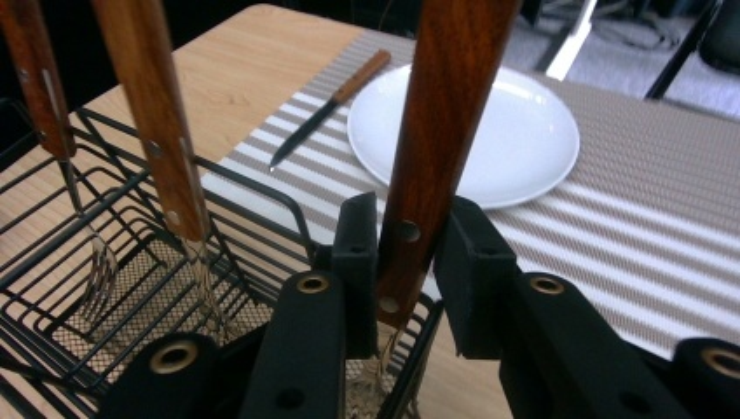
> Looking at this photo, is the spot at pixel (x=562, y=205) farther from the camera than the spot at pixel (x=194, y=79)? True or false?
false
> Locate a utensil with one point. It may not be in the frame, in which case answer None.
(x=442, y=131)
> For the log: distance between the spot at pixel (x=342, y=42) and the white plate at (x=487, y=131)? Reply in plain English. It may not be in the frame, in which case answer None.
approx 23 cm
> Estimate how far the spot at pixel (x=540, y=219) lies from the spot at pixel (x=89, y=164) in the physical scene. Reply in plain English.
Roughly 41 cm.
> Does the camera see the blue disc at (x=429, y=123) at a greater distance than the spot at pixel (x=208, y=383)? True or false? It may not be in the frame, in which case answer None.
None
